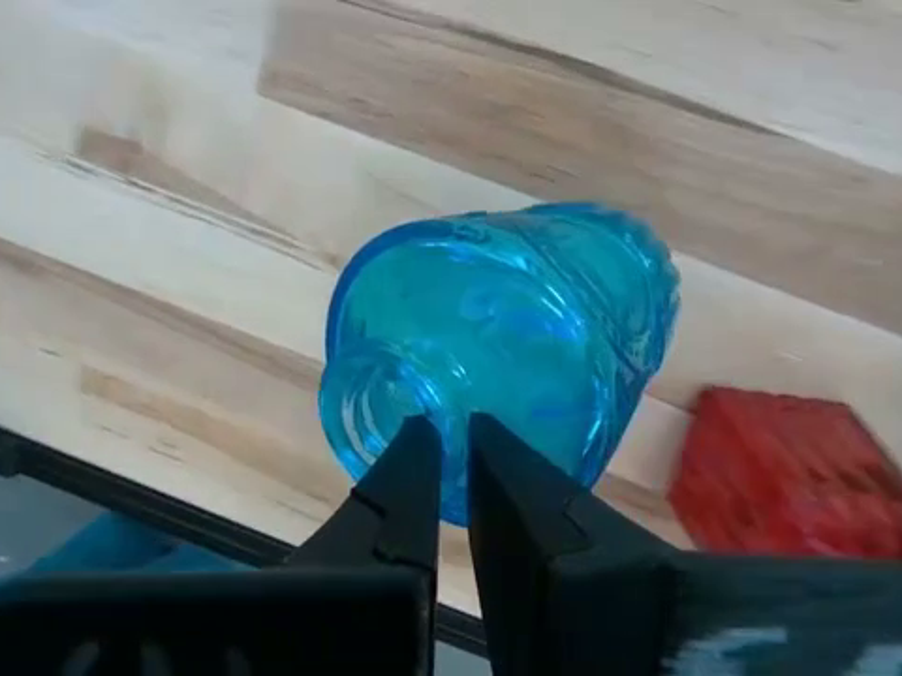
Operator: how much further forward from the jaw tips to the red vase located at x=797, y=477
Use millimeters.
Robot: About 58 millimetres.
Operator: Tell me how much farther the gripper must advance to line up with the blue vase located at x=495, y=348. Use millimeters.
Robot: About 10 millimetres.
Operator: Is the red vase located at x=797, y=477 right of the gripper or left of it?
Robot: Right.
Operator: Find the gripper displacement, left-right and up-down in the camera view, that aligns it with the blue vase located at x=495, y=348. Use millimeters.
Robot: 8 millimetres to the right, 14 millimetres up.
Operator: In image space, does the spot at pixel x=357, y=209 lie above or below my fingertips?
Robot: Above.
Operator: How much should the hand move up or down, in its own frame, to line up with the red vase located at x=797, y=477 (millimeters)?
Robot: 46 millimetres down.
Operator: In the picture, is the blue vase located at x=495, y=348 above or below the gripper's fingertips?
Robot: Above.
